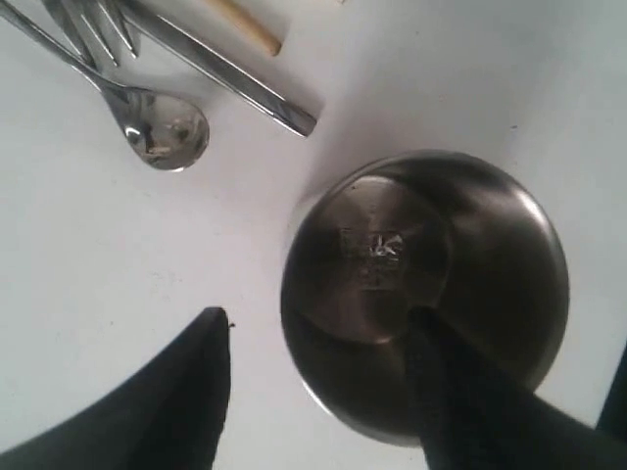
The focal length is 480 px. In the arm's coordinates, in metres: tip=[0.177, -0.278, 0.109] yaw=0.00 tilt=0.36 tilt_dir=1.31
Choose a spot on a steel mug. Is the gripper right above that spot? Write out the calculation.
Steel mug: at (431, 284)
Spot straight below the gripper: (296, 286)
Offset right in the picture ≈ 0.058 m
Offset up in the picture ≈ 0.000 m
Picture right, in the arm's axes = (cos(yaw), sin(yaw)) = (cos(0.00), sin(0.00)) = (1.000, 0.000)
Picture up, in the arm's axes = (-sin(yaw), cos(yaw)) = (0.000, 1.000)
Move = offset right × picture right + offset up × picture up = 0.058 × (1.000, 0.000) + 0.000 × (0.000, 1.000) = (0.058, 0.000) m
Target = tip + move = (0.177, -0.278) + (0.058, 0.000) = (0.235, -0.278) m
Distance to move = √(0.058² + 0.000²) = 0.058 m
Lined up (within 0.02 m)? 0.058 ≥ 0.02, so no
